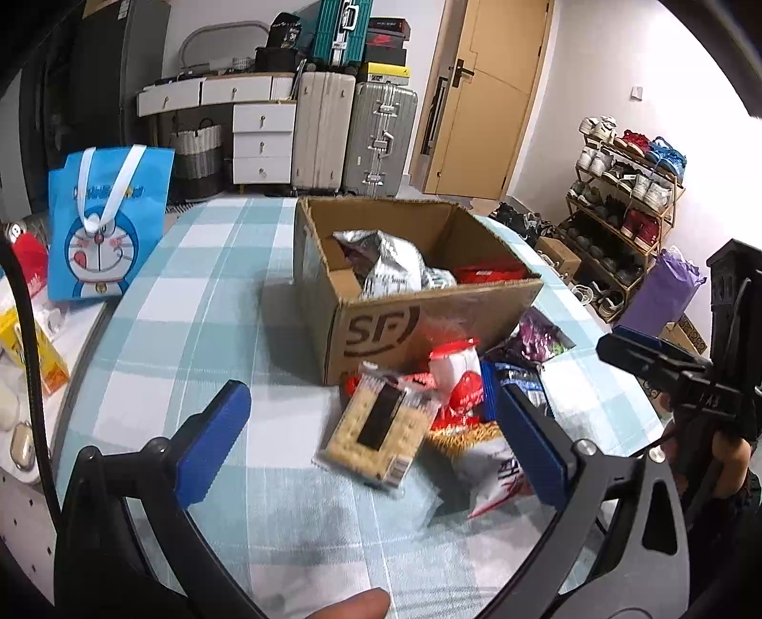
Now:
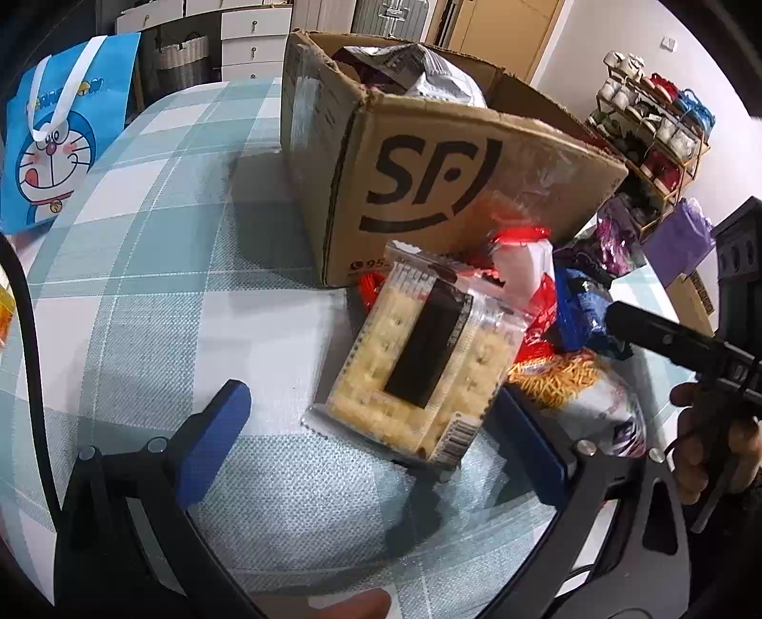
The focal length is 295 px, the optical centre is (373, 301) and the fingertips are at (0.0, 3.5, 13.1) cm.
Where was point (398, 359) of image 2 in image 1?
[364, 425]
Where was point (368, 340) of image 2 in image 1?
[348, 416]
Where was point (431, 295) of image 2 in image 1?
[382, 392]
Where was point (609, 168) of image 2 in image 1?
[520, 289]
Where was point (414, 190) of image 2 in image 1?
[371, 336]
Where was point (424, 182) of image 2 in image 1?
[376, 332]
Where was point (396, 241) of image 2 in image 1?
[365, 362]
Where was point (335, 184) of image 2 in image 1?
[329, 338]
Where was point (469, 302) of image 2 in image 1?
[403, 395]
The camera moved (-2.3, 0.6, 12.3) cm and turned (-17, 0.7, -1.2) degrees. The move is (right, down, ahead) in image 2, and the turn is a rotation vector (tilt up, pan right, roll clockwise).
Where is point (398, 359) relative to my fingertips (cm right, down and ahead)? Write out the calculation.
In image 1: (364, 425)
Lens distortion: small
Corrected for the turn = (364, 425) rotated by (17, -0.7, 1.2) degrees = (360, 331)
Parallax in x = 360 - 398 = -38 px
Pixels from centre = 360 - 373 = -13 px
Depth = (focal length · move right - pixels from centre · move ahead) / parallax = (295 · (-2.3) - (-13) · 12.3) / (-38) = (-678.5 - (-159.9)) / (-38) = -518.6 / (-38) = 13.6 cm
Right of the camera = (x - centre x) · depth / focal length = (398 - 373) · 13.6 / 295 = 1.2 cm
Down from the camera = (y - centre y) · depth / focal length = (359 - 301) · 13.6 / 295 = 2.7 cm
From the fingertips = (right, down, depth) - fingertips = (1.2, 2.7, 13.6) - (0.0, 3.5, 13.1) = (1.2, -0.8, 0.5) cm
Between the fingers? maybe
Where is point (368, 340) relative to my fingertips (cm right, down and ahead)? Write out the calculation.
In image 1: (348, 416)
Lens distortion: too large to triangulate
Estimated depth ≈ 13.4 cm
Right of the camera = (x - centre x) · depth / focal length = (368 - 373) · 13.4 / 295 = -0.2 cm
Down from the camera = (y - centre y) · depth / focal length = (340 - 301) · 13.4 / 295 = 1.8 cm
From the fingertips = (right, down, depth) - fingertips = (-0.2, 1.8, 13.4) - (0.0, 3.5, 13.1) = (-0.2, -1.7, 0.3) cm
Between the fingers? maybe
